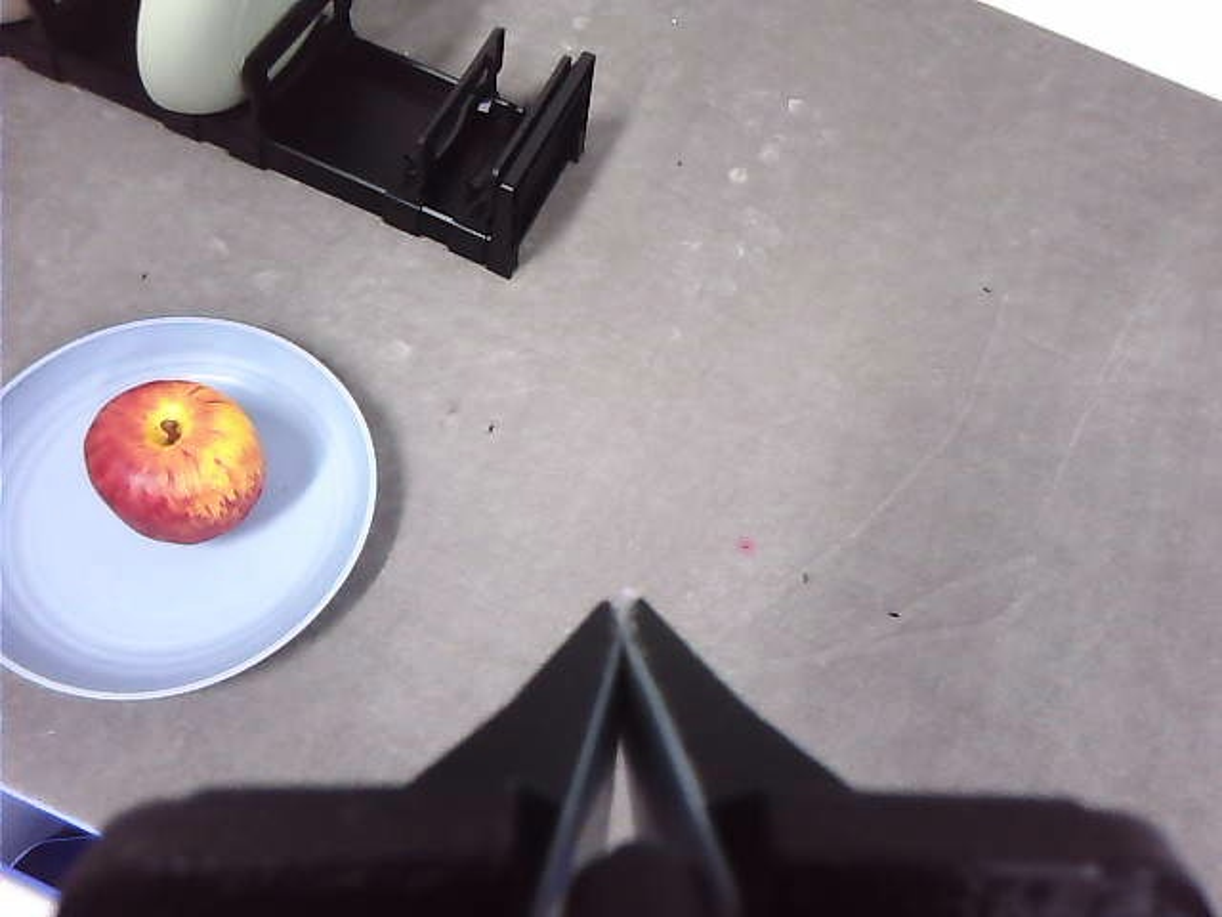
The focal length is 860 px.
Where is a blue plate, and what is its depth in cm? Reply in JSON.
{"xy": [115, 612], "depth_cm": 41.9}
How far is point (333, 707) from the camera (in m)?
0.42
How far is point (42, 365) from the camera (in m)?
0.44
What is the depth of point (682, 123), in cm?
61.0
